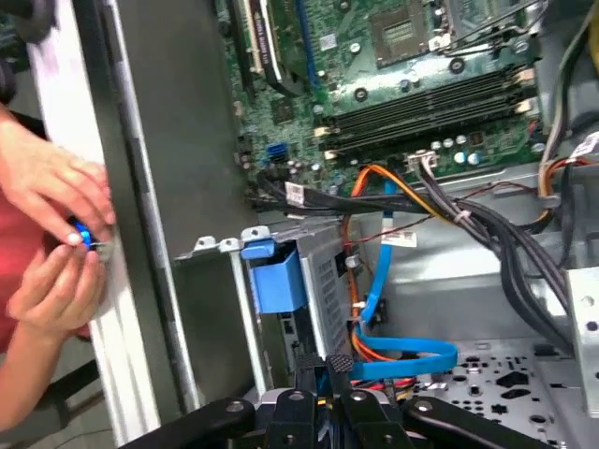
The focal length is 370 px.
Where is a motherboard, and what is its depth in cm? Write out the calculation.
Position in the image: (346, 84)
Opposite edges: (233, 97), (535, 97)
Apparent size = 535 − 233 = 302 px
Physical size ≈ 24.9 cm
Distance = focal length × physical size ÷ apparent size = 370 × 24.9 ÷ 302 = 30.5 cm
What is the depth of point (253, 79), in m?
0.343
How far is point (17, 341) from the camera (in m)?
0.506
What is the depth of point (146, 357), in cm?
21.9
